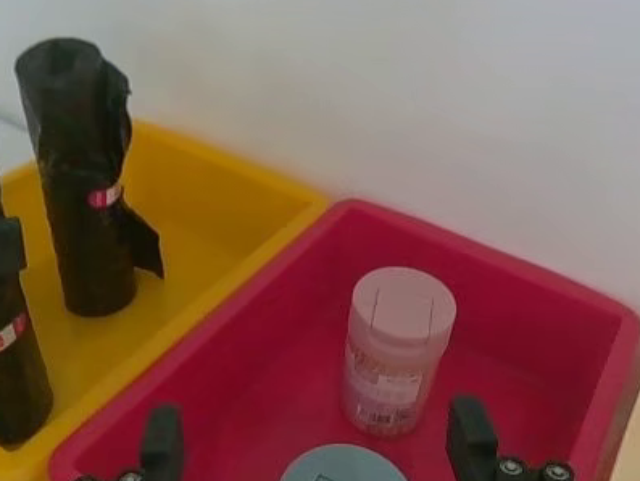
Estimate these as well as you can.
**Question:** From where this photo was taken, how far away is the pink-capped jar located at (400, 346)? Report lengths in m. A rough figure will do. Just the number.
**Answer:** 0.29

**Question:** From where this photo was taken, how far away is point (315, 50)? Report lengths in m. A rough figure will do. Just the number.
**Answer:** 0.38

**Question:** From where this photo was taken, how far away is point (273, 283)? Report lengths in m. A rough figure will do. Just the number.
**Answer:** 0.33

**Question:** From where this photo was taken, how far away is point (273, 244)? Report lengths in m. A rough figure will do. Just the number.
**Answer:** 0.36

